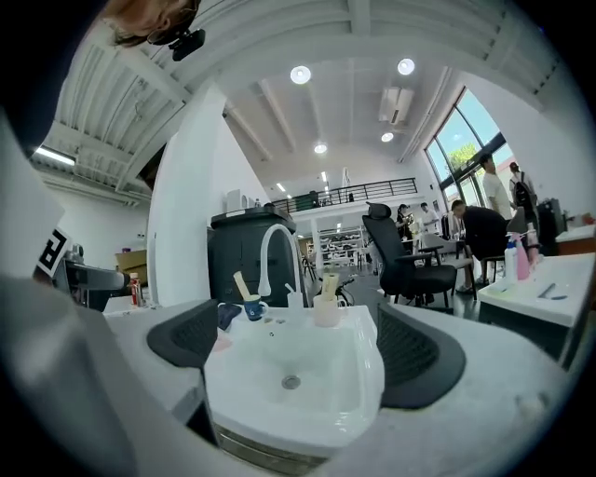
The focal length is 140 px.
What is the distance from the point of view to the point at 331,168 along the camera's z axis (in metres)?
5.585

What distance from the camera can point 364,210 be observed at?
5213mm

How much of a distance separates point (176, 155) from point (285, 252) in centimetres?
89.1

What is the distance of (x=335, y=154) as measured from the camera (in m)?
5.330

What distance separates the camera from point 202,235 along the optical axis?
75.3 cm

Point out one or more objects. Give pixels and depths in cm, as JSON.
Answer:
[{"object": "white faucet", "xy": [264, 277], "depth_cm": 30.4}, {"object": "beige cup", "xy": [325, 310], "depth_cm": 41.4}, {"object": "blue cup", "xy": [253, 310], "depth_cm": 49.4}, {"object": "pale toothbrush", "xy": [242, 285], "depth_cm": 54.2}]

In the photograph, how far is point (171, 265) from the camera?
1.789 ft

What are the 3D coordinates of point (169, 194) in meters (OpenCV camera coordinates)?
(-0.664, -0.219, 0.566)

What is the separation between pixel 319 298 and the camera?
0.436 metres

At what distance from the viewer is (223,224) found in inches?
32.88

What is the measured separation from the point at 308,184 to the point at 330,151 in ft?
5.639

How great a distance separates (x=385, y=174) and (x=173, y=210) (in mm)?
6729

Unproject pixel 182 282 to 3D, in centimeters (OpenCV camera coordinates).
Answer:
(-57.9, 23.6, 58.2)

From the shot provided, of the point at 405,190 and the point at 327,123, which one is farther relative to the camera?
the point at 405,190

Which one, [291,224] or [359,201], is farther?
[359,201]

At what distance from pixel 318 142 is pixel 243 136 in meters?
3.008

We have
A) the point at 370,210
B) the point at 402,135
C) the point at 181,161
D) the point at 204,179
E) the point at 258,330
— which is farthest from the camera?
the point at 402,135

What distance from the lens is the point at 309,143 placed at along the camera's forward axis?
532.3cm
